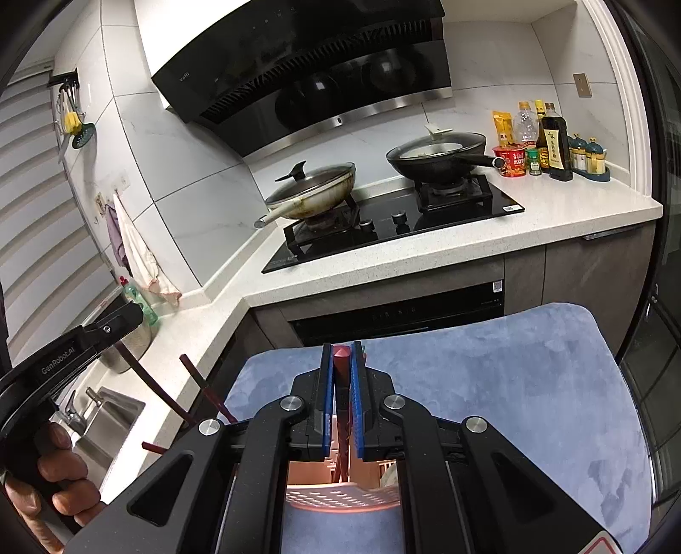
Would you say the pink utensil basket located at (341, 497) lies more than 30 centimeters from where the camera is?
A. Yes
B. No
B.
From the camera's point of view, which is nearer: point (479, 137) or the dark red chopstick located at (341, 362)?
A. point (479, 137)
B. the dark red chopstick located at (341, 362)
B.
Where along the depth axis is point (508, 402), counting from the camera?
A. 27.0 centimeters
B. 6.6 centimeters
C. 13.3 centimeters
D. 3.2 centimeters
A.
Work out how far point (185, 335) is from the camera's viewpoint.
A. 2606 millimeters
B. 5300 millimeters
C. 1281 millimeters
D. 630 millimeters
D.
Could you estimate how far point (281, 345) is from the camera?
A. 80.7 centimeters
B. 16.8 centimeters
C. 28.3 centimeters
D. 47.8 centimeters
A.
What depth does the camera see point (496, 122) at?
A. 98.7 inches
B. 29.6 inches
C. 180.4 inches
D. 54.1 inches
B.
